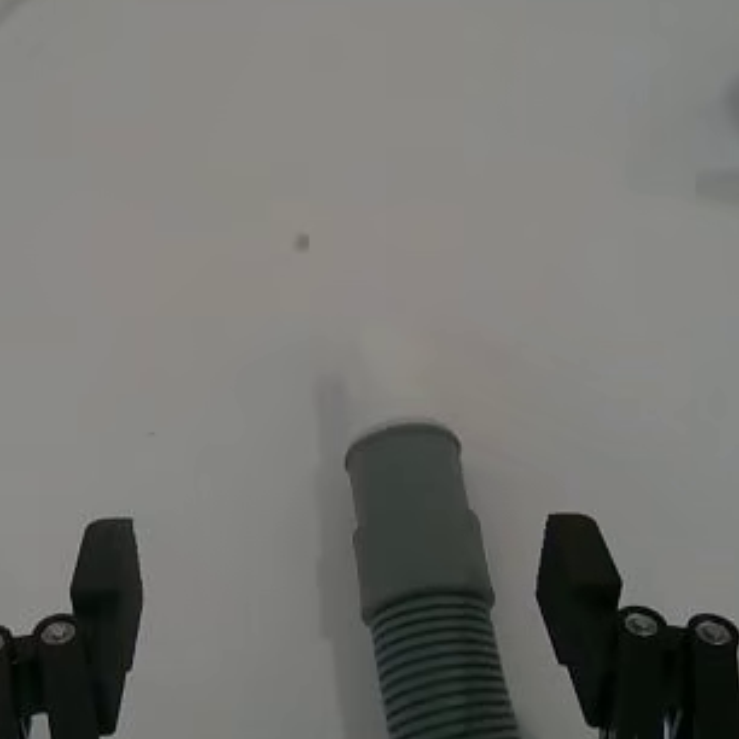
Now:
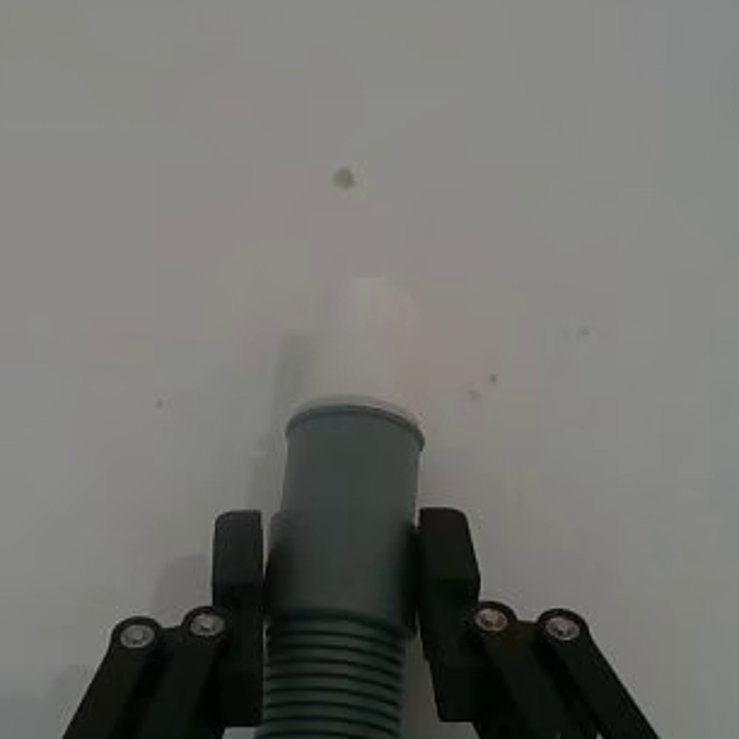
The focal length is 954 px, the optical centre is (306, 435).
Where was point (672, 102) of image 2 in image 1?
[570, 167]
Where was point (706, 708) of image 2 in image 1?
hidden
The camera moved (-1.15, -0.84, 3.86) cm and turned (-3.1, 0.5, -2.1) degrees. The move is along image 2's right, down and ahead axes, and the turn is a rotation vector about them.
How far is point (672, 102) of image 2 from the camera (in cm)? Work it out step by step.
Match in image 1: (570, 167)
Lens distortion: small
Without the rotation = (570, 167) rotated by (3.1, -0.5, 2.1) degrees = (576, 121)
Shift in x = 576 - 672 = -96 px
Pixels from centre = 576 - 306 = 270 px
Depth = (focal length * move right - pixels from centre * move ahead) / shift = (954 * (-1.15) - 270 * 3.86) / (-96) = (-1097.1 - 1042.2) / (-96) = -2139.3 / (-96) = 22.3 cm
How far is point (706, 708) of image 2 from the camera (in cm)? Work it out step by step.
Match in image 1: hidden, so can't triangulate
Estimated depth ~ 15.4 cm
